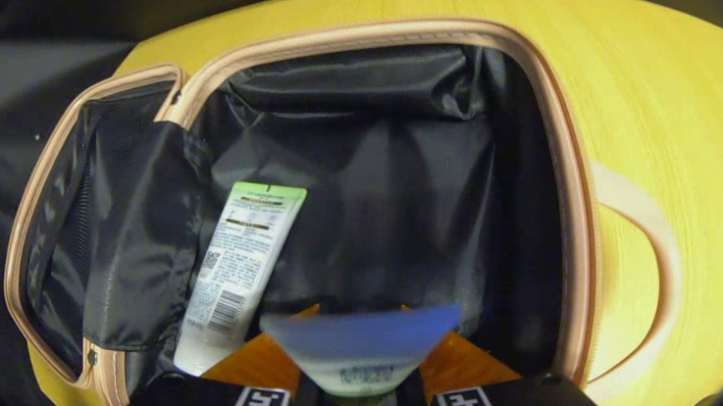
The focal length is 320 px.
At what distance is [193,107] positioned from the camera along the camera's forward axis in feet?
0.590

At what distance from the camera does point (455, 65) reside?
0.517 ft

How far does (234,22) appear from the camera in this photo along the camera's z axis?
0.312 metres

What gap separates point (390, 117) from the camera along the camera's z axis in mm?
197

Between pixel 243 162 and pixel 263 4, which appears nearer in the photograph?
pixel 243 162

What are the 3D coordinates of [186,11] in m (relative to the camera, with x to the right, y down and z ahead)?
(-0.239, -0.289, 0.300)

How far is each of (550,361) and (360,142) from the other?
174mm

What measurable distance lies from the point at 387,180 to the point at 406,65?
79mm

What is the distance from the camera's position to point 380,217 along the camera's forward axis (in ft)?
0.585

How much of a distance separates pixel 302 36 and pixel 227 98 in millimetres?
77

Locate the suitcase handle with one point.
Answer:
(669, 256)

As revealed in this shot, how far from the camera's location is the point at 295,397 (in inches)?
2.82

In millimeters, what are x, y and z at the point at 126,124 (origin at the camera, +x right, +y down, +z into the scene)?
(-202, -71, 205)

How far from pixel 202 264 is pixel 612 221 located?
0.262 meters

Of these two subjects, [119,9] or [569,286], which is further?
[119,9]

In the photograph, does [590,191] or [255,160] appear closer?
[590,191]

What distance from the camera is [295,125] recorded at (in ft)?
0.705

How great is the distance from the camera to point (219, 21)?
32.2 cm

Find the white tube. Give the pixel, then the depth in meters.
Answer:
(239, 260), 0.173 meters

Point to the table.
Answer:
(696, 147)
